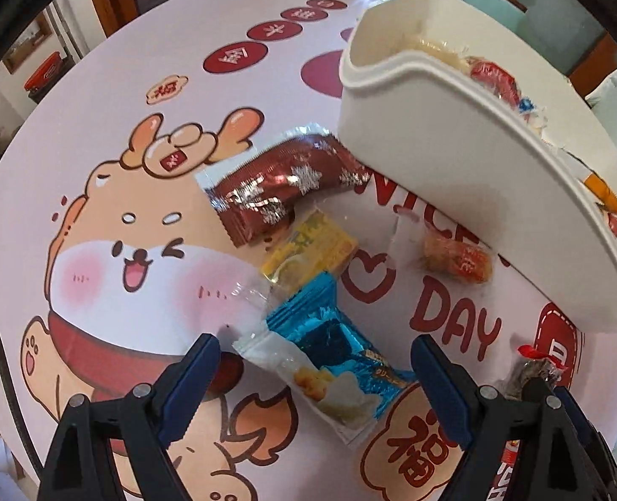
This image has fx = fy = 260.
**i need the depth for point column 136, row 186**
Somewhere near 0.136 metres.

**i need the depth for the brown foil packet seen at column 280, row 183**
Somewhere near 0.123 metres.

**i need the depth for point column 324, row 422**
Somewhere near 0.109 metres.

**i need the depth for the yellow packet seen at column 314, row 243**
Somewhere near 0.117 metres.

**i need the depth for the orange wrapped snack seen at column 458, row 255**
Somewhere near 0.120 metres.

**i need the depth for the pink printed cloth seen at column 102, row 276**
Somewhere near 0.119 metres.

